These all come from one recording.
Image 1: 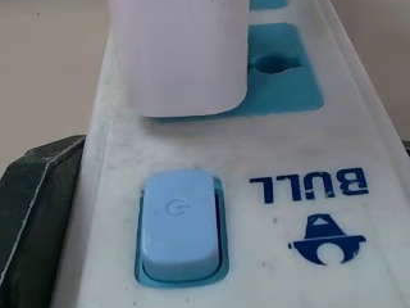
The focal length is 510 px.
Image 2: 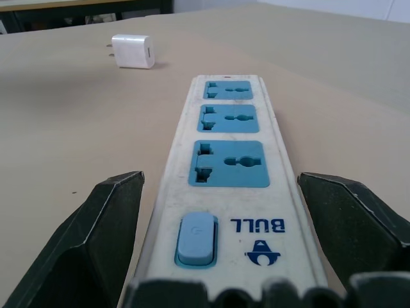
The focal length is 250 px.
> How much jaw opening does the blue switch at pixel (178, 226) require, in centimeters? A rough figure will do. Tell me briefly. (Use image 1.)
1 cm wide.
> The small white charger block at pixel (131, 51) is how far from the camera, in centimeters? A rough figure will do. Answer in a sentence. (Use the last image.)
I'd estimate 29 cm.
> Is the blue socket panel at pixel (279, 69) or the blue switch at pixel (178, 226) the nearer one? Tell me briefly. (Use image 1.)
The blue switch, I think.
